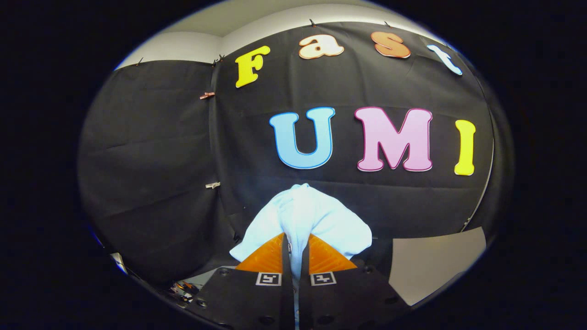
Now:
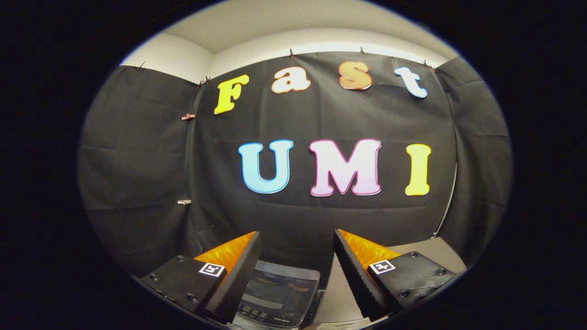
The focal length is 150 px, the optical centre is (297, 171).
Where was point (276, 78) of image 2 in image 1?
[302, 45]
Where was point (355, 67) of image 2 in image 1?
[388, 37]
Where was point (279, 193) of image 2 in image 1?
[321, 168]
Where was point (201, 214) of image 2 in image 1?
[232, 196]
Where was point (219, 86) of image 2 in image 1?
[237, 60]
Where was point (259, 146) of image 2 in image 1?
[294, 116]
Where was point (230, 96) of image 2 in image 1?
[252, 68]
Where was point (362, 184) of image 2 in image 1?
[414, 159]
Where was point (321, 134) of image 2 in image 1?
[367, 100]
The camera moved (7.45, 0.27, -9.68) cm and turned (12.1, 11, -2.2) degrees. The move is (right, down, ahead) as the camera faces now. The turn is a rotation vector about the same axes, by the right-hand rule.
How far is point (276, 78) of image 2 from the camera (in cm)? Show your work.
Match in image 1: (302, 45)
Lens distortion: too large to triangulate
Depth by eye: about 77.6 cm
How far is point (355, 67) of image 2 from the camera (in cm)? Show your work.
Match in image 1: (388, 37)
Lens distortion: too large to triangulate
Depth by eye: about 63.8 cm
